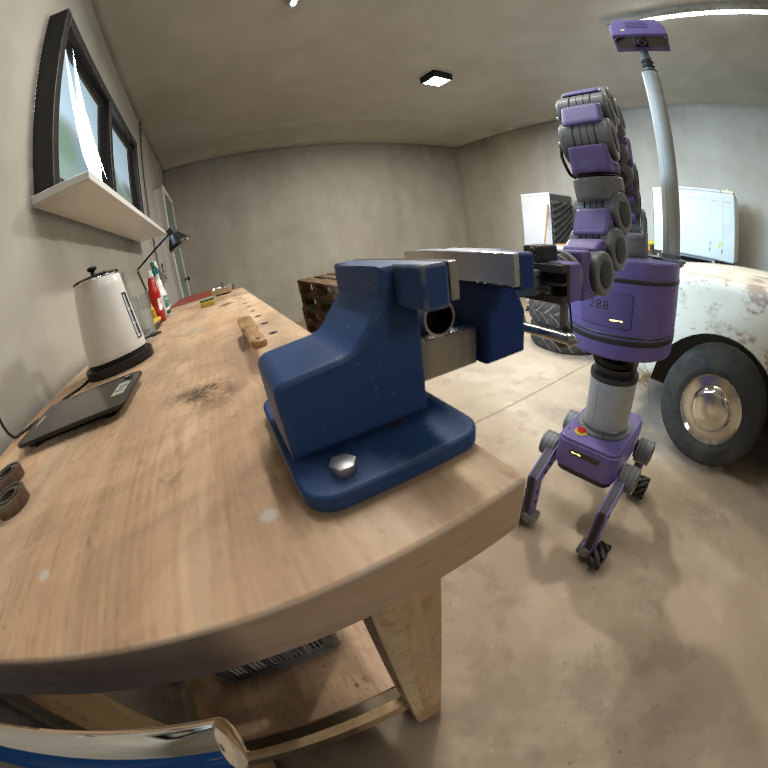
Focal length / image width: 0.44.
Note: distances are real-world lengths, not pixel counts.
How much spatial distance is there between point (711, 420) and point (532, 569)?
3.545 ft

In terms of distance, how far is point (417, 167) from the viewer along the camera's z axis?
15.612ft

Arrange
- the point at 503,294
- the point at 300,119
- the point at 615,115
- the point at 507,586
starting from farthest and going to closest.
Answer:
the point at 300,119, the point at 507,586, the point at 615,115, the point at 503,294

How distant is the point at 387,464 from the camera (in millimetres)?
201

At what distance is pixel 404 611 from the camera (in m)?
0.246

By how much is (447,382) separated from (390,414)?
212.4cm

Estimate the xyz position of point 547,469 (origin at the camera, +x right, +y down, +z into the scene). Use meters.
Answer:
(0.561, 0.293, 1.037)

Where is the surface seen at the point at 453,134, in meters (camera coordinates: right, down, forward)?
(1.072, -3.848, 4.126)

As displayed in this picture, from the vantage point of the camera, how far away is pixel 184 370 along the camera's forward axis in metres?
0.491

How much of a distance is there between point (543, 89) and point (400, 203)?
2.955m

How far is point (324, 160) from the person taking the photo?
408.3cm

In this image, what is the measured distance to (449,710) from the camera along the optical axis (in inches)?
22.41

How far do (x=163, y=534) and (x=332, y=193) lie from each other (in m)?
5.085

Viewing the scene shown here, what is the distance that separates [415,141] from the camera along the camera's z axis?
444.7cm

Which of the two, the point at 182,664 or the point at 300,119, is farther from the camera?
the point at 300,119

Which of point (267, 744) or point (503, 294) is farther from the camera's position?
point (267, 744)

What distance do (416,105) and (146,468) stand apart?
4241 mm

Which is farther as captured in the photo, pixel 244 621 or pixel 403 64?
pixel 403 64

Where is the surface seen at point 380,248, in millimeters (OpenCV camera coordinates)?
(-55, -2118, 4976)

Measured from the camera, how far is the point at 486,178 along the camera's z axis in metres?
4.674

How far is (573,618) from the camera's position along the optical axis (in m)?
0.734

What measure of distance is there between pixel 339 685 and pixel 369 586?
0.649 meters

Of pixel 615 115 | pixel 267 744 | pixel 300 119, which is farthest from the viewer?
pixel 300 119
